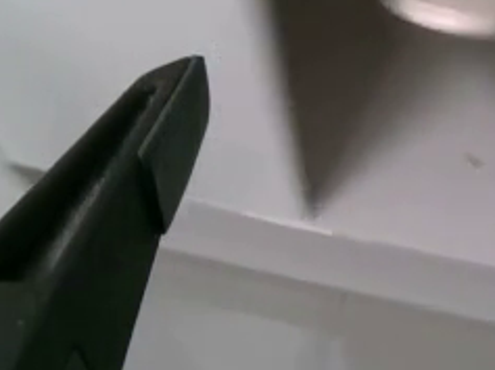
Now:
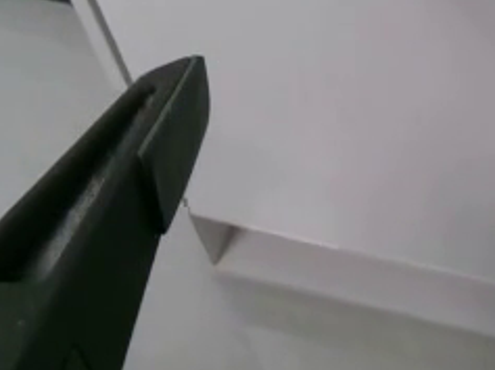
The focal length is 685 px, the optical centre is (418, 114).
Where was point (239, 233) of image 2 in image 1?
hidden
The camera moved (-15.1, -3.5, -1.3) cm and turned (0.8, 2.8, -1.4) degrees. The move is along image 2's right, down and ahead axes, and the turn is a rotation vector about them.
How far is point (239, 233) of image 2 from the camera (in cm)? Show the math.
Same point in image 1: hidden, so can't triangulate
Depth ≈ 59.1 cm
